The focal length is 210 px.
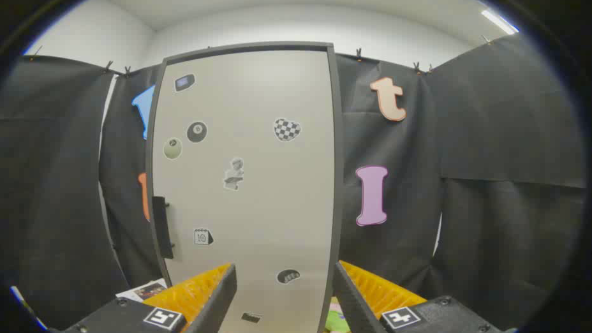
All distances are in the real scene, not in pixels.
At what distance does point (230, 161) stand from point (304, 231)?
206 millimetres

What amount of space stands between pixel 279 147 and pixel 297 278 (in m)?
0.306

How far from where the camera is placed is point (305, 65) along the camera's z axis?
38.5cm

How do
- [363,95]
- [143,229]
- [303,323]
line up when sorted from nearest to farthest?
1. [303,323]
2. [143,229]
3. [363,95]

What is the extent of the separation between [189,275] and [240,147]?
1.166ft

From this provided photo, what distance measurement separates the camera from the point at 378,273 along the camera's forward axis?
88.7 cm

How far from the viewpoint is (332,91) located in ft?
1.251

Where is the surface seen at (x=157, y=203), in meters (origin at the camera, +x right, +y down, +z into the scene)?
(-0.291, 0.084, 0.355)

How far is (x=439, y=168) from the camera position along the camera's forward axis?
0.916 meters

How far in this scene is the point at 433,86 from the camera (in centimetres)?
92.4

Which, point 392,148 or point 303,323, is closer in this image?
point 303,323

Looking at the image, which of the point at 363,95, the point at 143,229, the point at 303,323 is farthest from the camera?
the point at 363,95

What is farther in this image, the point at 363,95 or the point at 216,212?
the point at 363,95

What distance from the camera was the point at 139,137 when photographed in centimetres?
78.2

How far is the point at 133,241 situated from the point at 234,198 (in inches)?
32.57

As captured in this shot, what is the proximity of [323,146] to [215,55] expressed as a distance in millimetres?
343

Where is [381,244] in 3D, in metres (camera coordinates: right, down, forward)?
(0.440, 0.431, 0.898)

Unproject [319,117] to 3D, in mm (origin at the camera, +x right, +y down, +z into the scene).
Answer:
(45, -106, 378)

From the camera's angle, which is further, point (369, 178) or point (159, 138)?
point (369, 178)

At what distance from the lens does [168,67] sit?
0.374 m

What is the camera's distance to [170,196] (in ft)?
1.194

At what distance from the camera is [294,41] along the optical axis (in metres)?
0.383

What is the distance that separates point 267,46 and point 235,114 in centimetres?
20.2
